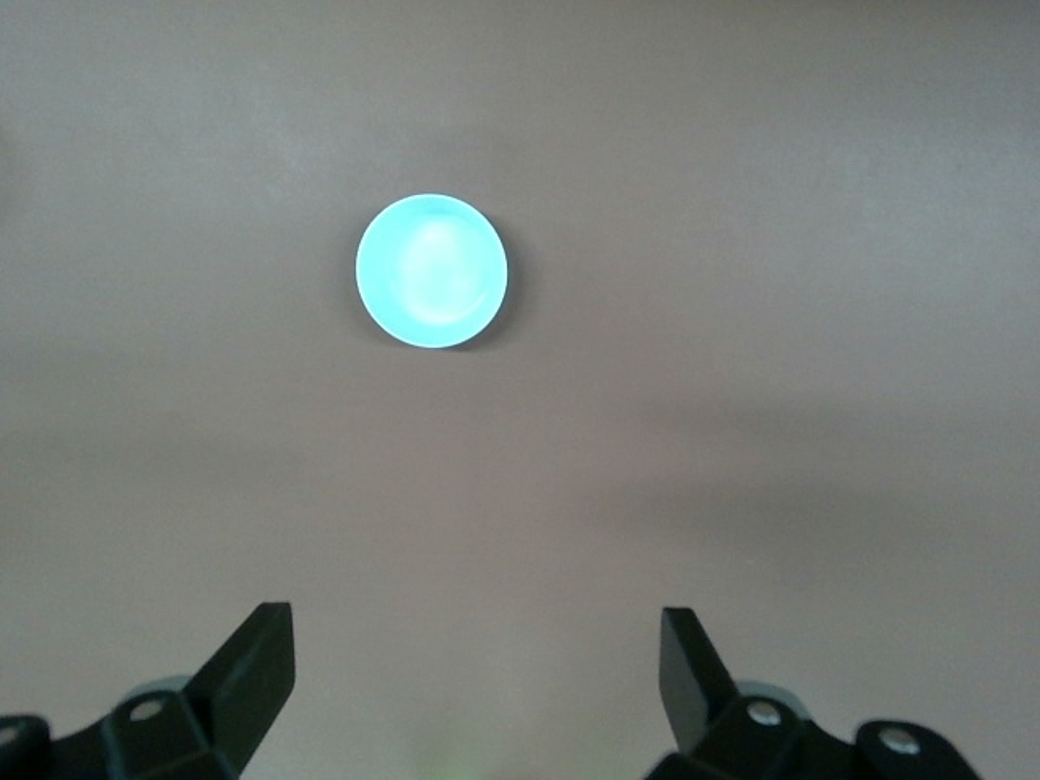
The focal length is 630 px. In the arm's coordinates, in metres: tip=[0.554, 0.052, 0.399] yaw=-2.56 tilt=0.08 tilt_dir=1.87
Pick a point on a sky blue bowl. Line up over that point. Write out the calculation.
Sky blue bowl: at (431, 255)
Spot straight below the gripper: (517, 372)
Gap right in the image ≈ -0.072 m
Gap up in the image ≈ 0.101 m
Image right, in the arm's axes = (cos(yaw), sin(yaw)) = (cos(-2.56), sin(-2.56)) = (-0.836, -0.549)
Image up, in the arm's axes = (-sin(yaw), cos(yaw)) = (0.549, -0.836)
Move = gap right × image right + gap up × image up = -0.072 × (-0.836, -0.549) + 0.101 × (0.549, -0.836) = (0.116, -0.045) m
Target = tip + move = (0.554, 0.052) + (0.116, -0.045) = (0.670, 0.007) m
Length of the move = √(0.116² + (-0.045)²) = 0.124 m
Lined up before moving (within 0.02 m)? 0.124 ≥ 0.02, so no
